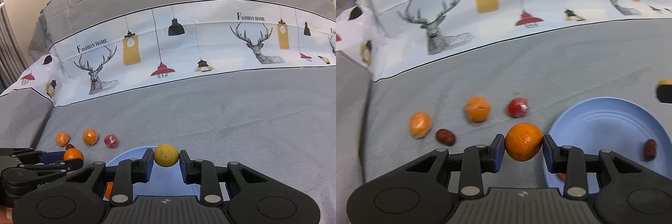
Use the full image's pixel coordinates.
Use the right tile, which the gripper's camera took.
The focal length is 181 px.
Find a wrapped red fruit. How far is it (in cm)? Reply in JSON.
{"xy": [518, 107], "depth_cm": 26.5}
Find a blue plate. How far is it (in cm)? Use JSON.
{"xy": [615, 112], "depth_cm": 25.8}
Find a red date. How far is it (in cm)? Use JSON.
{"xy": [650, 149], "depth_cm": 20.4}
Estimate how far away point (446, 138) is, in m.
0.23
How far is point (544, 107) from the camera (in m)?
0.29
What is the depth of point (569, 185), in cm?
6.4
